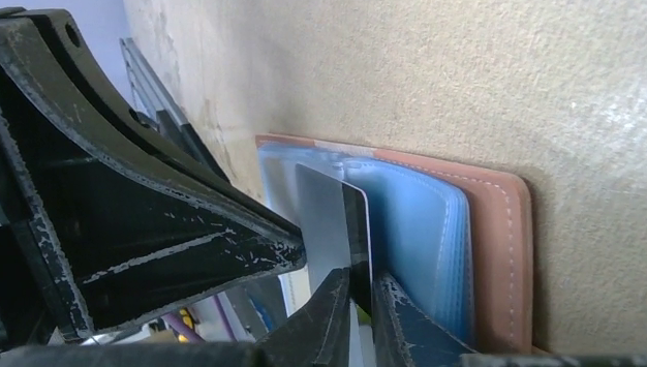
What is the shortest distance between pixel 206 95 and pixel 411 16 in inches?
9.10

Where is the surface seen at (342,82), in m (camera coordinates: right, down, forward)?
(0.006, -0.032, 0.146)

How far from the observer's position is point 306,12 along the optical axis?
0.157m

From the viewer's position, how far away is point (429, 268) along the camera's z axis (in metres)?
0.113

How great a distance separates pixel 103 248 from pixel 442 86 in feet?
0.408

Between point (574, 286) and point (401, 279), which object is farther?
point (401, 279)

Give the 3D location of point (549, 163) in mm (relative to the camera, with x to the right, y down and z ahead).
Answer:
(44, -4, 82)

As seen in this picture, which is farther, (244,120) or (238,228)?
(244,120)

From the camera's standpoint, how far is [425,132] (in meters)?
0.114

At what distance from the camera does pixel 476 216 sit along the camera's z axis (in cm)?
10.0

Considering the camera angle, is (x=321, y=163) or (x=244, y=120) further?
(x=244, y=120)

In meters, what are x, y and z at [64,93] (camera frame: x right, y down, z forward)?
(-0.073, -0.025, 0.136)

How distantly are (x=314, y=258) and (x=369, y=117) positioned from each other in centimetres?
6.5

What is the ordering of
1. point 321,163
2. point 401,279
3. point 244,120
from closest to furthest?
1. point 401,279
2. point 321,163
3. point 244,120

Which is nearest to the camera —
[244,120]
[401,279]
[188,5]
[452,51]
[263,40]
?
[452,51]

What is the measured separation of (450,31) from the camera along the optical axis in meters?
0.098

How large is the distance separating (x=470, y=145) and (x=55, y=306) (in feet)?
0.455

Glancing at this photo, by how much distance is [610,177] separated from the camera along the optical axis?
0.072 meters

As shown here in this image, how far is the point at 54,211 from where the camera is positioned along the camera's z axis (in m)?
0.142

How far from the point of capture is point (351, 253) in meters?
0.144

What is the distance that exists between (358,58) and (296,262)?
3.40 inches

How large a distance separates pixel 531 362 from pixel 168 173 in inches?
5.63

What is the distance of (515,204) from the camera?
0.089 m
